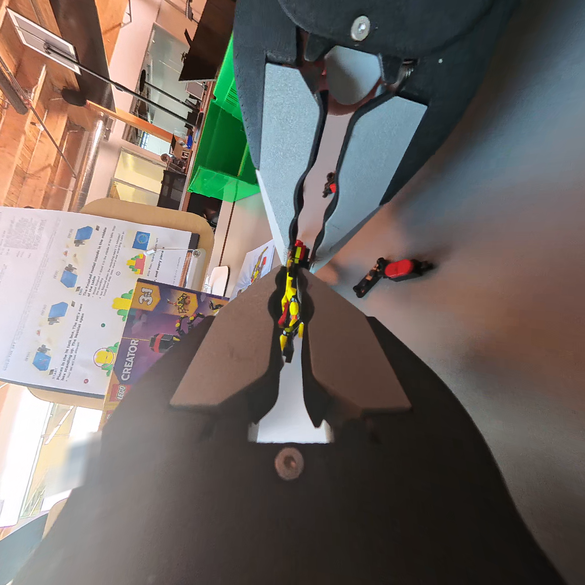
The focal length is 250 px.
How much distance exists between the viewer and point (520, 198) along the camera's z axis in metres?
0.101

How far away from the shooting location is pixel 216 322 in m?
0.092

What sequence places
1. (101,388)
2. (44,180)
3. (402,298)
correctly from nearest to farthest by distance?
1. (402,298)
2. (101,388)
3. (44,180)

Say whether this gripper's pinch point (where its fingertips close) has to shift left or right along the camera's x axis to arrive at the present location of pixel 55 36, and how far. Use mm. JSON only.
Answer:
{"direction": "left", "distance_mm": 1522}

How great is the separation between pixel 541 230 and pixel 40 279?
0.605 m

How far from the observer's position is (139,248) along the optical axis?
420 millimetres

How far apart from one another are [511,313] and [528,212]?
0.135 feet

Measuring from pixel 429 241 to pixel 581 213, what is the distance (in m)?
0.054

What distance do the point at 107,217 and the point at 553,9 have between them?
540 mm

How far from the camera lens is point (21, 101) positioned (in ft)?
11.719

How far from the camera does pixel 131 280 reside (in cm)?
41.1

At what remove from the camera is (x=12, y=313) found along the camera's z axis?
1.324ft

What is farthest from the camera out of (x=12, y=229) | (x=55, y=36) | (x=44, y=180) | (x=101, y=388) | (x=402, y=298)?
(x=44, y=180)

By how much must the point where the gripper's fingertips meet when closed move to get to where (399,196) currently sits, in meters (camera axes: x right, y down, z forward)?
(0.068, -0.047, 0.004)

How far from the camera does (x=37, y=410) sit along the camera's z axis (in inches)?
179.34

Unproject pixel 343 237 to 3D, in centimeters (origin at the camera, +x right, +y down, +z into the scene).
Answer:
(2.9, -3.1, 13.7)

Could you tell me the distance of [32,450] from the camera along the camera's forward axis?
4.534 m

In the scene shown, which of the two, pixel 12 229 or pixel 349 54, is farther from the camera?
pixel 12 229

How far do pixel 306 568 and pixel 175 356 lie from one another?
0.199 ft

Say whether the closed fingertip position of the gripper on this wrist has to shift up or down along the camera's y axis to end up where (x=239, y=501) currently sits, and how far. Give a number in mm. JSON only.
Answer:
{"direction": "down", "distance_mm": 53}

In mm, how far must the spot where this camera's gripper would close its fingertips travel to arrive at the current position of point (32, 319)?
489

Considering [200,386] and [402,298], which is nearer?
[200,386]

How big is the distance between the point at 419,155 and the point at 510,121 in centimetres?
4.8

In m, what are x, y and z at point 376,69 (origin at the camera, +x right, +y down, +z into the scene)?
(0.036, -0.096, 0.105)

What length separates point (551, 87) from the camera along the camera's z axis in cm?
10.0

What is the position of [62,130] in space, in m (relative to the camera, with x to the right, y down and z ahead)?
(-4.637, -3.252, 4.938)

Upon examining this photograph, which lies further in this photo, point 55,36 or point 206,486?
point 55,36
